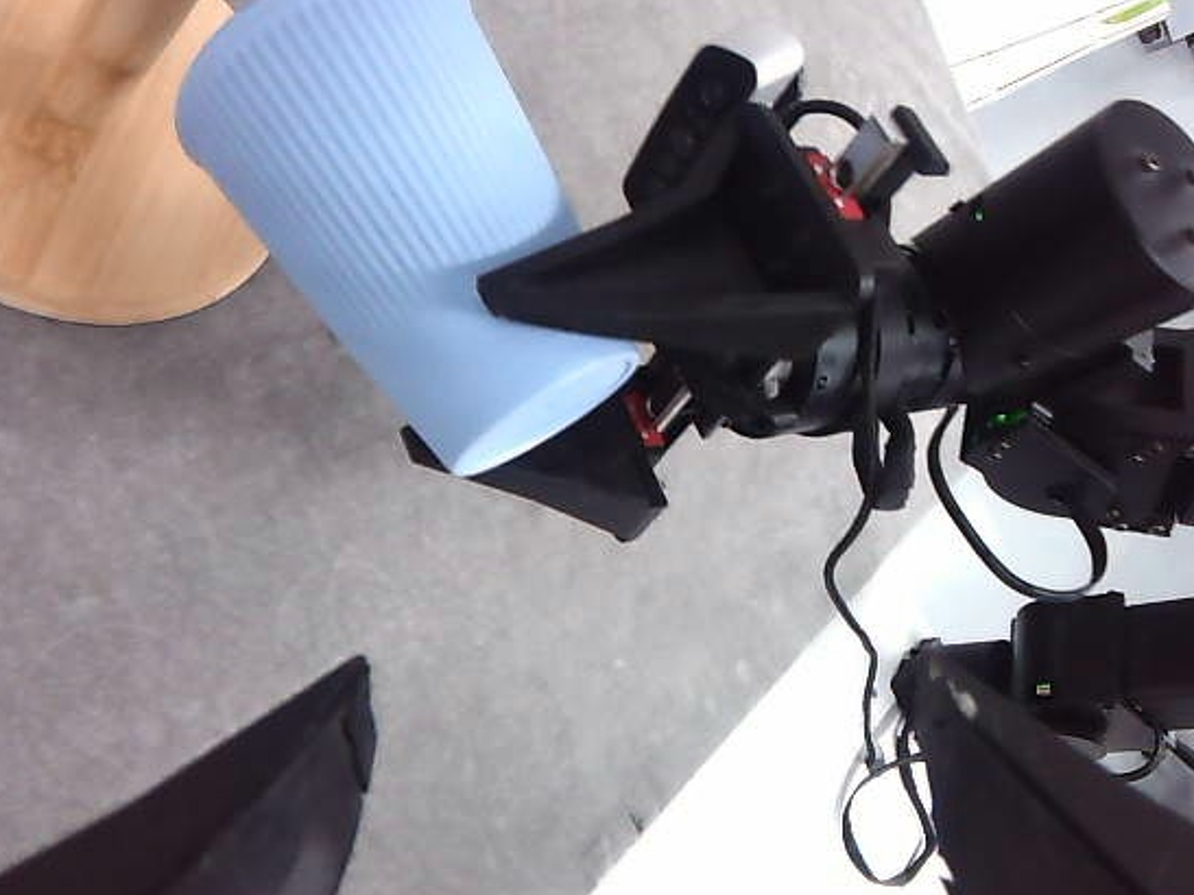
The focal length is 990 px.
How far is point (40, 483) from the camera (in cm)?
31.9
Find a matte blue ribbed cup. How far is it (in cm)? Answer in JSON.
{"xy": [348, 110], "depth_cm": 19.4}
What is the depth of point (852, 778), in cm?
56.1
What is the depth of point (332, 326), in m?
0.22
